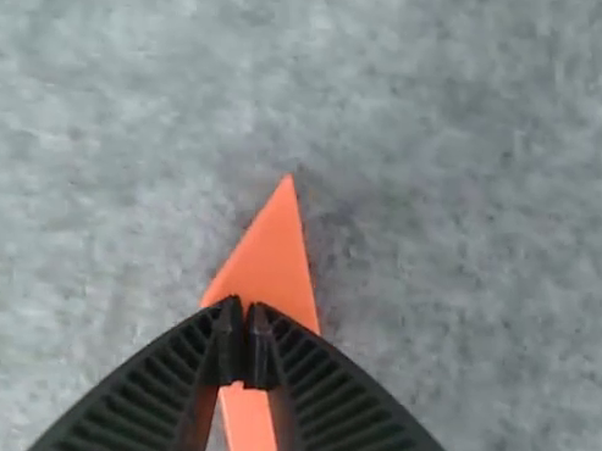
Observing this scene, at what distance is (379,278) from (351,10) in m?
0.061

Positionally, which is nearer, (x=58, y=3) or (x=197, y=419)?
(x=197, y=419)

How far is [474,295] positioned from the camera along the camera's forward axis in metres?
0.134

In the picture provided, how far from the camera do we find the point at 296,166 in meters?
0.127

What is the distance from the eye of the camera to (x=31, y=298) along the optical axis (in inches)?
4.95

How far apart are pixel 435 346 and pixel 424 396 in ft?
0.041

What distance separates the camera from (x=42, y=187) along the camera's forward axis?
123 millimetres

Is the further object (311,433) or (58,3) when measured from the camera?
(58,3)

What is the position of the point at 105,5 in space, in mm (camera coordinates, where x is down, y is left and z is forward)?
(-48, 43, 119)

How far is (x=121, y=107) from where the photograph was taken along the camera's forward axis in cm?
12.2

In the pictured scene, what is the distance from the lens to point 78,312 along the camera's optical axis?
5.01 inches

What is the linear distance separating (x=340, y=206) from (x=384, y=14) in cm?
4.4

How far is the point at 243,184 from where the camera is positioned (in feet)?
0.414

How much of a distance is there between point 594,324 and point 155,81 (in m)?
0.117

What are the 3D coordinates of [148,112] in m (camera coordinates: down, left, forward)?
(-0.025, 0.034, 0.122)

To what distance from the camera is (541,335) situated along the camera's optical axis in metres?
0.137

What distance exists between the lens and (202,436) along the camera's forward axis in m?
0.100

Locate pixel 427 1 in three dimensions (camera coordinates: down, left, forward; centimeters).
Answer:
(-4.9, -2.8, 12.4)

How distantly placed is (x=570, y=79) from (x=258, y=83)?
70 millimetres

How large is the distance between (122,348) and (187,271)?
0.024 m
